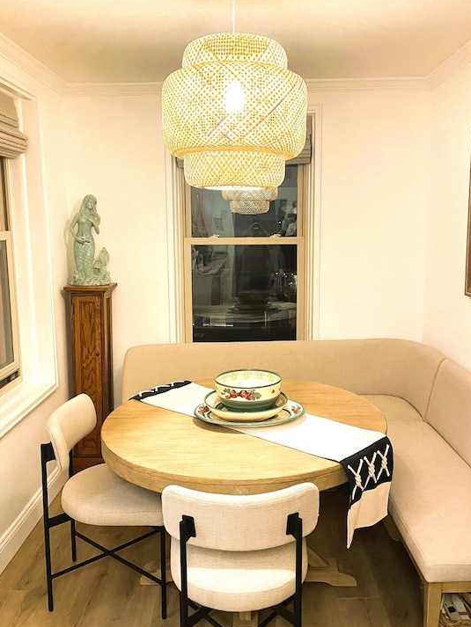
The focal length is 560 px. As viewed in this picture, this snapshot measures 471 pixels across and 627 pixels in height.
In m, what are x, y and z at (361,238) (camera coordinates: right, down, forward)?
(0.84, -0.50, 3.70)

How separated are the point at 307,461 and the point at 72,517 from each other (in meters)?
1.00

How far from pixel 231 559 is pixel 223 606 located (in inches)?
5.6

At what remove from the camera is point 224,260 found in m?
3.92

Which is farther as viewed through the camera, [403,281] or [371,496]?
[403,281]

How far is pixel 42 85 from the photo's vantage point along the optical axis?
126 inches

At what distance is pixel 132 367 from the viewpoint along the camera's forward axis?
3512 mm

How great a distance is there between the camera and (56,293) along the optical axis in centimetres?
339

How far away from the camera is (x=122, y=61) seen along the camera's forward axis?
9.87 feet

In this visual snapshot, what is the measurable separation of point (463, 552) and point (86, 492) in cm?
146

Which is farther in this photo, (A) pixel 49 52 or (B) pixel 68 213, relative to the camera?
(B) pixel 68 213

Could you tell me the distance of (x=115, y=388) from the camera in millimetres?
3852

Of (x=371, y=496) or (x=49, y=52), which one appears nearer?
(x=371, y=496)

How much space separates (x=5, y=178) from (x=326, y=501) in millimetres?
2588

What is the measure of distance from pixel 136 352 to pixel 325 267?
136 cm

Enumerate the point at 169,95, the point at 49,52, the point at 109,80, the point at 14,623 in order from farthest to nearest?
the point at 109,80 > the point at 49,52 > the point at 14,623 > the point at 169,95

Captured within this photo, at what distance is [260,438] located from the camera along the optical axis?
86.8 inches

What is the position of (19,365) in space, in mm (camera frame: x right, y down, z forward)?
(-1273, 305, 3309)

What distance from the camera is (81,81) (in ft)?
11.2

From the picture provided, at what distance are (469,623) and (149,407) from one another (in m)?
1.52

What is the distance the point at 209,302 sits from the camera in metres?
3.98

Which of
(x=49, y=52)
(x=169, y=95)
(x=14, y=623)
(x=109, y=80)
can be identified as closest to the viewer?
(x=169, y=95)

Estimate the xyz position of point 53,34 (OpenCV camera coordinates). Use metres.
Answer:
(-0.85, -1.31, 2.57)
